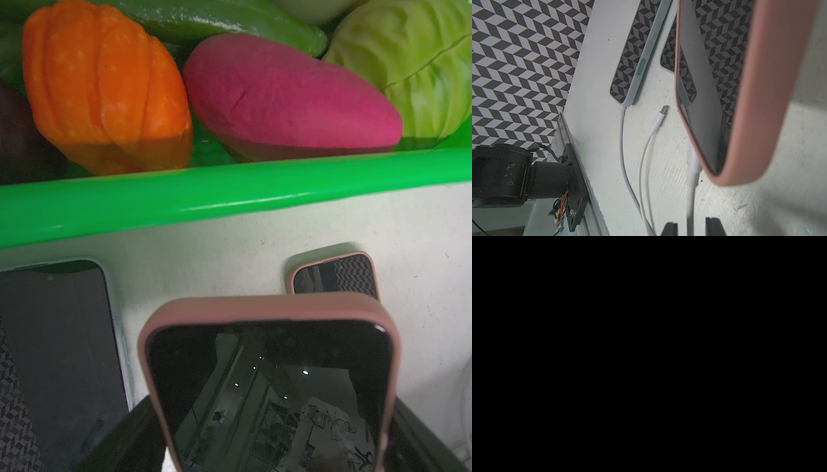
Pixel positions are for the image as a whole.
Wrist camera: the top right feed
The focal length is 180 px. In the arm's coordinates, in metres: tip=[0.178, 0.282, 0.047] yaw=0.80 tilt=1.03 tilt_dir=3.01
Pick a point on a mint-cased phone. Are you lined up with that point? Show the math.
Mint-cased phone: at (643, 45)
Spot straight below the gripper: (725, 214)
Offset right in the picture ≈ -0.092 m
Offset up in the picture ≈ 0.172 m
Picture right, in the arm's axes = (cos(yaw), sin(yaw)) = (cos(0.80), sin(0.80)) = (0.697, 0.717)
Picture up, in the arm's axes = (-sin(yaw), cos(yaw)) = (-0.717, 0.697)
Move = offset right * picture right + offset up * picture up = -0.092 * (0.697, 0.717) + 0.172 * (-0.717, 0.697) = (-0.187, 0.054) m
Goal = tip + move = (0.178, 0.282) + (-0.187, 0.054) = (-0.009, 0.336) m
Length of the move = sqrt((-0.187)^2 + 0.054^2) = 0.195 m
Lined up (within 0.02 m)? 0.195 >= 0.02, so no
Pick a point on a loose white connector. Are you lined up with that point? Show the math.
Loose white connector: at (661, 113)
Spot straight below the gripper: (725, 214)
Offset right in the picture ≈ -0.063 m
Offset up in the picture ≈ 0.082 m
Picture right, in the arm's axes = (cos(yaw), sin(yaw)) = (cos(0.80), sin(0.80)) = (0.697, 0.717)
Picture up, in the arm's axes = (-sin(yaw), cos(yaw)) = (-0.717, 0.697)
Move = offset right * picture right + offset up * picture up = -0.063 * (0.697, 0.717) + 0.082 * (-0.717, 0.697) = (-0.103, 0.012) m
Goal = tip + move = (0.178, 0.282) + (-0.103, 0.012) = (0.075, 0.294) m
Length of the move = sqrt((-0.103)^2 + 0.012^2) = 0.104 m
Lined up (within 0.02 m)? 0.104 >= 0.02, so no
